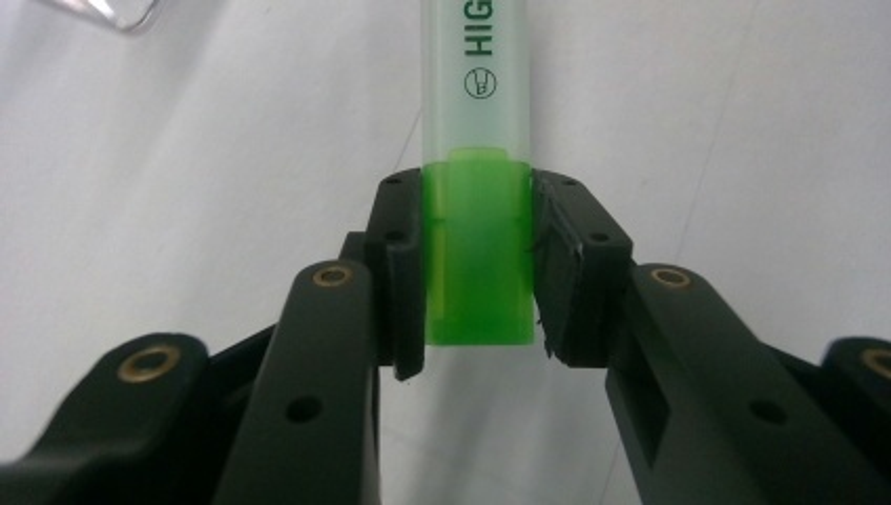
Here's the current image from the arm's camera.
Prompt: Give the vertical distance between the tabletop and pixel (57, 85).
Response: 0 mm.

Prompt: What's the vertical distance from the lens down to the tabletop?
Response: 142 mm.

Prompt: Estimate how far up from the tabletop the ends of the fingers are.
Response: 37 mm.

